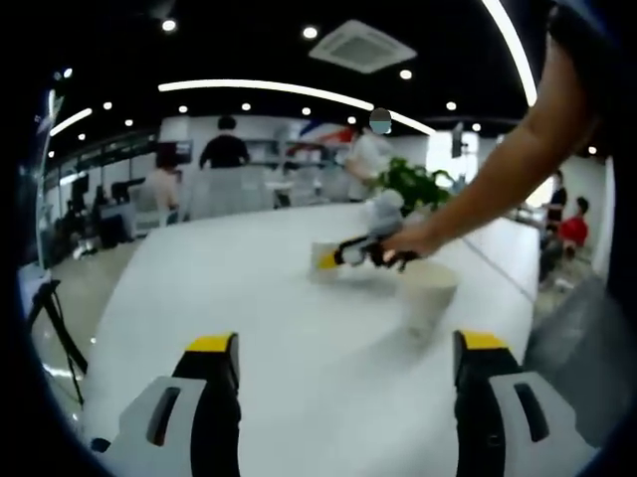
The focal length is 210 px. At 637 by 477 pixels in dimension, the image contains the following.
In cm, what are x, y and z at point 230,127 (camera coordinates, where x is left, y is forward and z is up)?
(121.9, 188.1, 130.3)

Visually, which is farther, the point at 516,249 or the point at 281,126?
the point at 281,126

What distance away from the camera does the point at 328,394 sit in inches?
7.56

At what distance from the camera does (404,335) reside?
28.7cm

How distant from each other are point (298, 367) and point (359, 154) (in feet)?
5.32

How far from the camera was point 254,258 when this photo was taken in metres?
0.52

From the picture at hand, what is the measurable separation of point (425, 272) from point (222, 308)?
1.081 feet

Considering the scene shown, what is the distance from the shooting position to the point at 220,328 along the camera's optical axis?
0.27 m

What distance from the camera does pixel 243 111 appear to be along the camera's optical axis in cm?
399.7

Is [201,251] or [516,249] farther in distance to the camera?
[516,249]

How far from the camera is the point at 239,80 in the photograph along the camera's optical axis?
2.46 m

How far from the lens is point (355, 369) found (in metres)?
0.23

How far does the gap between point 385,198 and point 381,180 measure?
0.56 m

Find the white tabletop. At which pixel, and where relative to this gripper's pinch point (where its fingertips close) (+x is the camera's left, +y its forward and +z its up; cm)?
[249,298], offset (16.3, 23.2, -5.0)

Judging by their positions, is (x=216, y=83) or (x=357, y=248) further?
(x=216, y=83)

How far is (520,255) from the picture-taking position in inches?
24.44

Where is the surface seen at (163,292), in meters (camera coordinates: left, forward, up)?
(0.371, 0.324, -0.103)

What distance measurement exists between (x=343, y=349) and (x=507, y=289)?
430 mm
